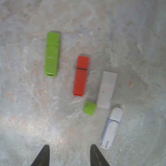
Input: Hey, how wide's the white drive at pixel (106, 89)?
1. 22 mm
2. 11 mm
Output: 1. 22 mm
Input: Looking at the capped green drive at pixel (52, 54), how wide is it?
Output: 20 mm
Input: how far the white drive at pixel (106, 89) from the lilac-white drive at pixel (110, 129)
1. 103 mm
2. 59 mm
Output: 2. 59 mm
